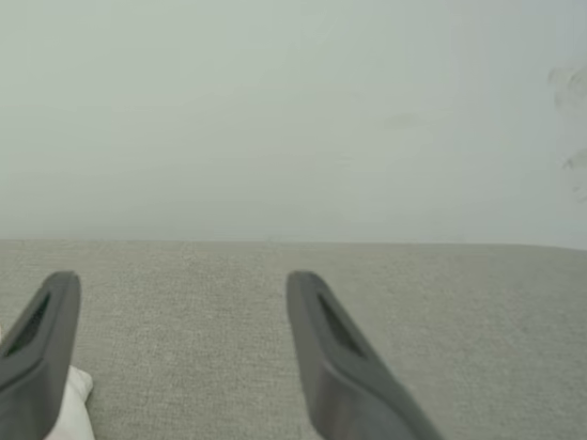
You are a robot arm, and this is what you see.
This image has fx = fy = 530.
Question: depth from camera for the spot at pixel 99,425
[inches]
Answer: 10.8 in from the camera.

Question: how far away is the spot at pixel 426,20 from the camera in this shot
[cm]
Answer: Approximately 60.0 cm.

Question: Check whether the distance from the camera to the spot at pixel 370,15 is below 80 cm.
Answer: Yes.

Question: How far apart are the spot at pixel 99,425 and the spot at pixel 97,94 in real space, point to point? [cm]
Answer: About 43.7 cm, straight-line.

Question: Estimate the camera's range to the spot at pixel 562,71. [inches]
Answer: I'd estimate 24.9 in.

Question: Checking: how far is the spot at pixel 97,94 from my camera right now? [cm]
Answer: Close to 59.7 cm.

